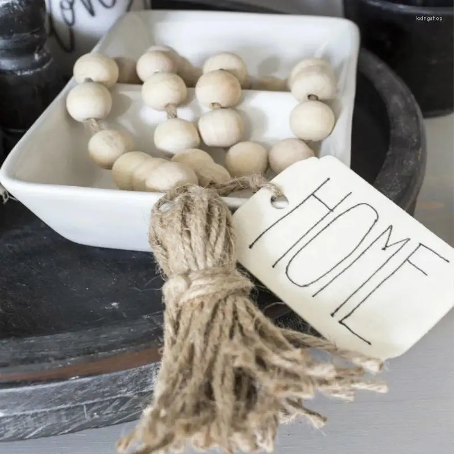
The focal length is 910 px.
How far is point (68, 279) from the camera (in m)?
0.381
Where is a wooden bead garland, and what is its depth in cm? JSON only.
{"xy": [209, 125], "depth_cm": 40.1}
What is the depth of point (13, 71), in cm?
42.4
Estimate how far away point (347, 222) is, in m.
0.346
